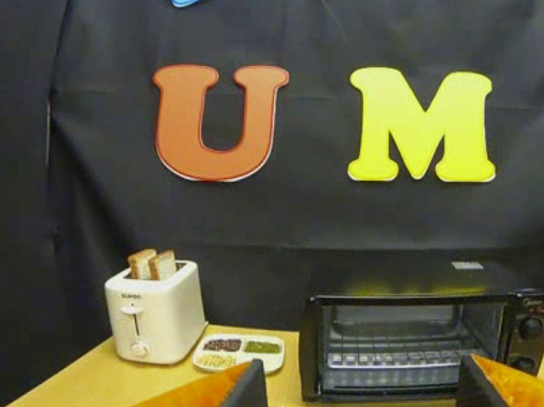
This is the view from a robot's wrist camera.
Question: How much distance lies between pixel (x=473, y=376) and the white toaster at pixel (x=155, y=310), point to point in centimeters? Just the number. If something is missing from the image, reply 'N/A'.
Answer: 59.3

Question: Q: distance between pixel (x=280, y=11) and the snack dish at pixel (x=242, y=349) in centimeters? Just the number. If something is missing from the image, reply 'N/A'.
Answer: 84.7

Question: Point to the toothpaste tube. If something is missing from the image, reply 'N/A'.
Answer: N/A

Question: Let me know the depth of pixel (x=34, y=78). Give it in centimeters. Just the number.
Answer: 82.4

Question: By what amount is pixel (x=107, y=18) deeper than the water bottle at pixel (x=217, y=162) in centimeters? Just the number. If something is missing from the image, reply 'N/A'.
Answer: N/A

